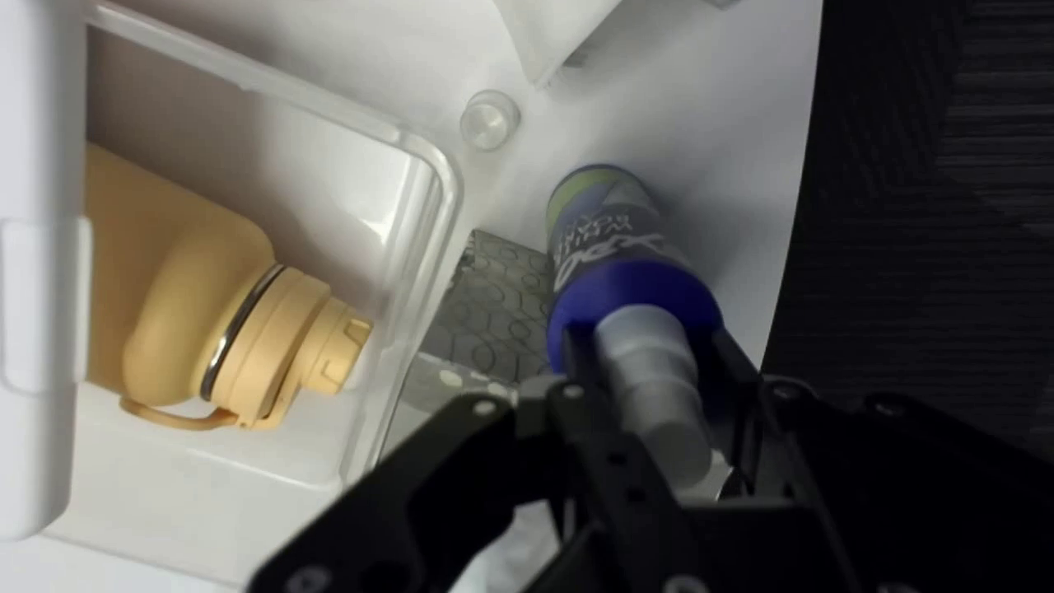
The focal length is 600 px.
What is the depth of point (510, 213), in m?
0.30
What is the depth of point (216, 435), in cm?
35.7
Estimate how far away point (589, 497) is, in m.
0.09
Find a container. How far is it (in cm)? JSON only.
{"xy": [192, 499], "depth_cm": 37.6}
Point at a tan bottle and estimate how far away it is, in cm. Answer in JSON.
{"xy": [221, 328], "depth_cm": 23.8}
